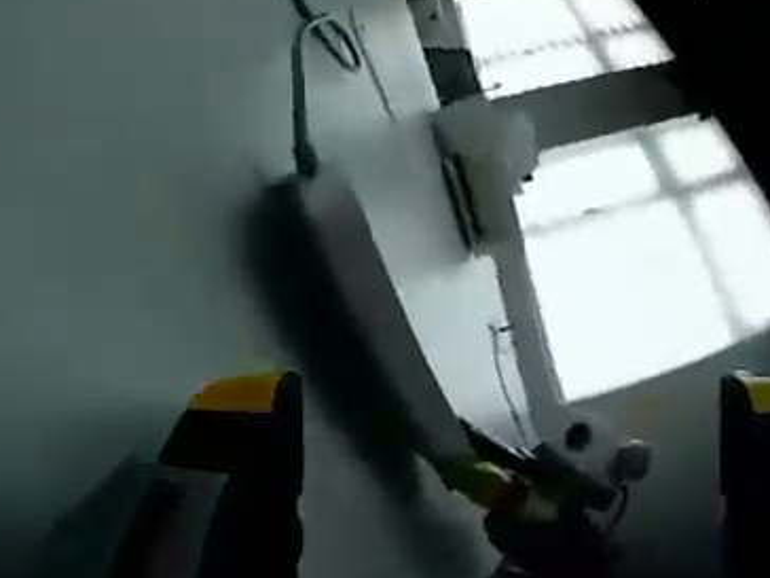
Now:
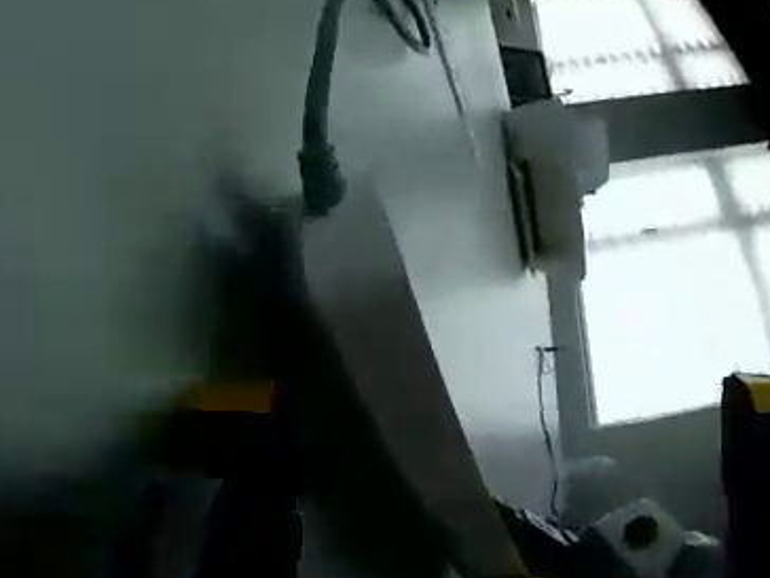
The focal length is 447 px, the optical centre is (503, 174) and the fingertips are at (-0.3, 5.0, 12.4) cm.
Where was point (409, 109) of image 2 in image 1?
[347, 120]
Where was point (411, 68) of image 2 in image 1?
[347, 85]
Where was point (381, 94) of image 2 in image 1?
[325, 110]
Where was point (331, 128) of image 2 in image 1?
[309, 128]
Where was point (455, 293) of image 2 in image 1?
[411, 282]
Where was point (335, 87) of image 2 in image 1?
[307, 96]
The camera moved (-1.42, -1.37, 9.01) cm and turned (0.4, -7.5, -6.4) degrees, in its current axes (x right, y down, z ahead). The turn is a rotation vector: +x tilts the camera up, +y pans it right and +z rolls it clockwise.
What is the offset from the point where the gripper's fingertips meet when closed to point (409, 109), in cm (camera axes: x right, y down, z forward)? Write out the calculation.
Same point in image 1: (347, 120)
Lens distortion: too large to triangulate
Depth ≈ 30.0 cm
Right of the camera ≈ -6.5 cm
Down from the camera ≈ -4.5 cm
Offset = (right, down, depth) − fingertips = (-6.5, -4.5, 30.0) − (-0.3, 5.0, 12.4) = (-6.2, -9.5, 17.6) cm
Would closing now pinch that exact spot? no
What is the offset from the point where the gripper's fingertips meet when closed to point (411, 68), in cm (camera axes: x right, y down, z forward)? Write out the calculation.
Same point in image 1: (347, 85)
Lens distortion: too large to triangulate
Depth ≈ 31.6 cm
Right of the camera ≈ -6.7 cm
Down from the camera ≈ -7.7 cm
Offset = (right, down, depth) − fingertips = (-6.7, -7.7, 31.6) − (-0.3, 5.0, 12.4) = (-6.4, -12.7, 19.2) cm
Would closing now pinch that exact spot? no
